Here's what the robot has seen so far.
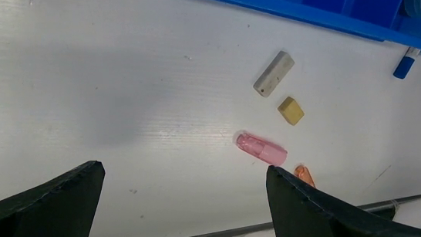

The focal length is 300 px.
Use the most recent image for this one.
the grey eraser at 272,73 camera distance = 351 mm.
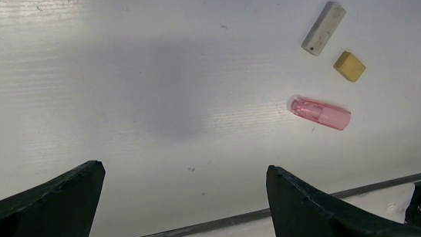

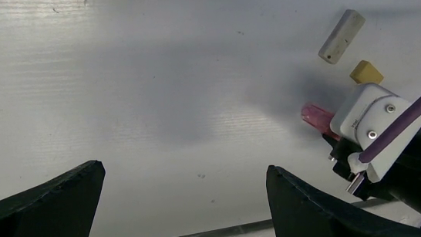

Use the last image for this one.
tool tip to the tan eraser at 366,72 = 288 mm.
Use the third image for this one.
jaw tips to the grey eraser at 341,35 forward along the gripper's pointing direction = 199 mm.
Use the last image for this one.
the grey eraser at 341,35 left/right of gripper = Right.
